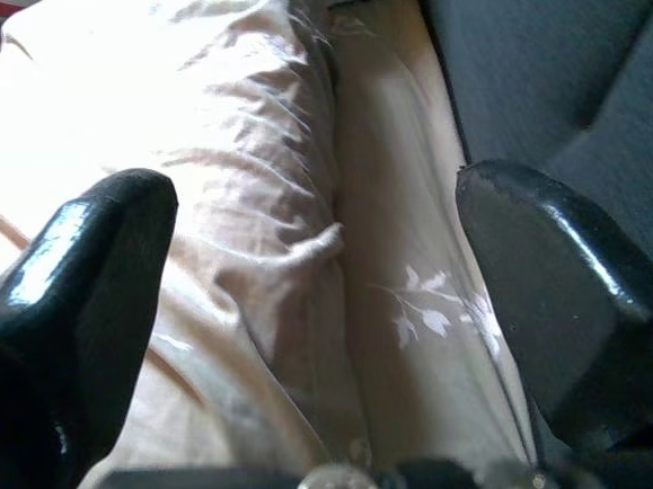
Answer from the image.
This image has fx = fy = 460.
Prompt: Of point [619, 135] and point [601, 298], is the latter farther from the camera?
Response: No.

Prompt: Estimate how far from the lens point [27, 107] is. Use meters.
Response: 0.390 meters.

Prompt: Looking at this photo, would you say point [212, 357] is nearer to the camera than point [328, 292]?
Response: Yes.

Prompt: Which sits further from the lens, point [649, 26] or point [78, 149]?
Response: Point [78, 149].

Prompt: Distance from point [649, 26] to point [212, 357], in meters?
Response: 0.232 meters.

Prompt: Please compute the straight-line distance between point [619, 135] and point [78, 149]. Use meters.
Response: 0.344 meters.

